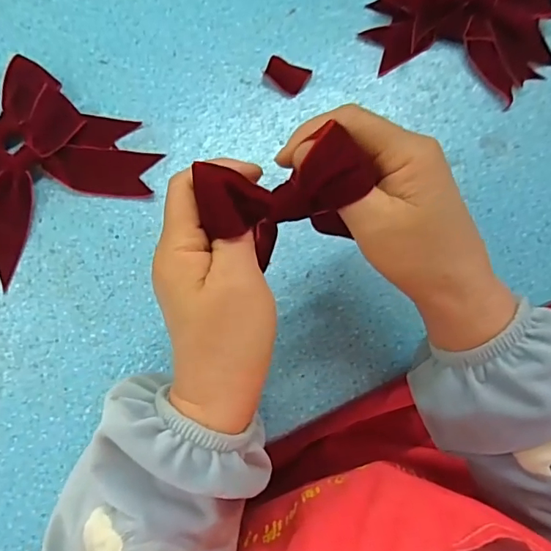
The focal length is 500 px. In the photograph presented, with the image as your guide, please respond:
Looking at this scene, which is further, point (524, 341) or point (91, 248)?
point (91, 248)

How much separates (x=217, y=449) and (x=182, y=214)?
0.379 ft

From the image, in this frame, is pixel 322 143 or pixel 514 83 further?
pixel 514 83

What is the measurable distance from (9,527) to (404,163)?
0.337m

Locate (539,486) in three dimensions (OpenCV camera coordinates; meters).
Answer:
(0.148, 0.118, 0.277)

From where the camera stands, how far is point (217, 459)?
238mm

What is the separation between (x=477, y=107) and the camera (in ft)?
1.314

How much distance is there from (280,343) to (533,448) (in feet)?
0.549

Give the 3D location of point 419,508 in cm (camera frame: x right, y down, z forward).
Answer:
(7.2, 11.7, 24.6)

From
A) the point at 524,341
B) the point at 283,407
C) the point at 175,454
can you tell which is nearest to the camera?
the point at 175,454

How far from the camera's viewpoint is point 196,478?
0.751 feet

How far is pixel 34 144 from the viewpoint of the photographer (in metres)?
0.368

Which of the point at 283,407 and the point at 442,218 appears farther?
the point at 283,407

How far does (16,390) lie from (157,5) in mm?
325

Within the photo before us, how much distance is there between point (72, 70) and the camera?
1.315 feet

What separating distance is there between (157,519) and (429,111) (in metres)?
0.348

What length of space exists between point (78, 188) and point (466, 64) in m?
0.322

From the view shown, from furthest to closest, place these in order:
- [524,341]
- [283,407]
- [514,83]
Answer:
[514,83]
[283,407]
[524,341]

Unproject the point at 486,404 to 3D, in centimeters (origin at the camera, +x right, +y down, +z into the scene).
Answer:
(11.2, 6.9, 26.4)

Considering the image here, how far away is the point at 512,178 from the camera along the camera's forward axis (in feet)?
1.268

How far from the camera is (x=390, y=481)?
0.930 ft

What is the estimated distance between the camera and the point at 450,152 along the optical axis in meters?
0.393

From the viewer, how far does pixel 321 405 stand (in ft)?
1.135
